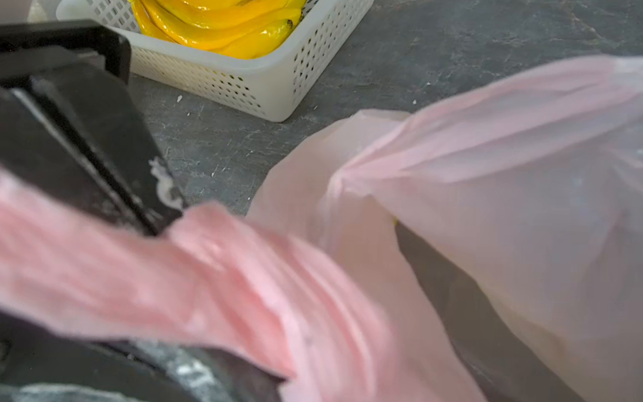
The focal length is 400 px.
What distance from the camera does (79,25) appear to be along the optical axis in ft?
0.304

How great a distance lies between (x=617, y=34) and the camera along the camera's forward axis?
41.0 cm

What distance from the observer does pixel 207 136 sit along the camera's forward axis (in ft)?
1.396

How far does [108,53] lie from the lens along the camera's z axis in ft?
0.327

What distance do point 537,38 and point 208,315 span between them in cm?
45.0

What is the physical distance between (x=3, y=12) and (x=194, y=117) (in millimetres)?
379

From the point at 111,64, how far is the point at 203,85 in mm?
328

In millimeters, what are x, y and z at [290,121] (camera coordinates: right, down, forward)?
(-37, -76, 417)

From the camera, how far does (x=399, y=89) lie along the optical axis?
417 millimetres

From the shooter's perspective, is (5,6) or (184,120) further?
(184,120)

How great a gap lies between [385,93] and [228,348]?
0.388 meters

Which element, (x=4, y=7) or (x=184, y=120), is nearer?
(x=4, y=7)

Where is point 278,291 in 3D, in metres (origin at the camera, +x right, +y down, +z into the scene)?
(-0.007, 0.012, 0.056)

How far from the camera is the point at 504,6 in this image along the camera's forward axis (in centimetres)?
45.3

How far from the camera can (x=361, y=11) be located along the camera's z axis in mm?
454

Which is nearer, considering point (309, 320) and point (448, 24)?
point (309, 320)

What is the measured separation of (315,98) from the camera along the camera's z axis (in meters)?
0.428
